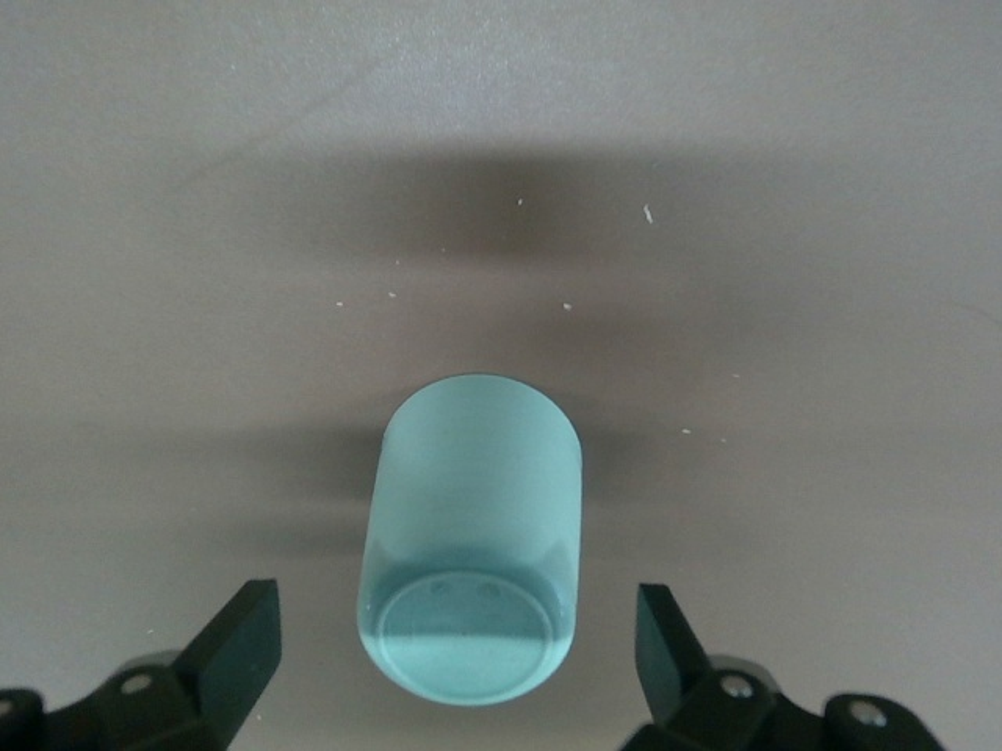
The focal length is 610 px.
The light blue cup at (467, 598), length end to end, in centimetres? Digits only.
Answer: 10.3
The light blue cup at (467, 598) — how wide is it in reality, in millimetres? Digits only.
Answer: 60
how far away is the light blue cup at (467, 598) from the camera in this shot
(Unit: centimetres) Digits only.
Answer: 14.6
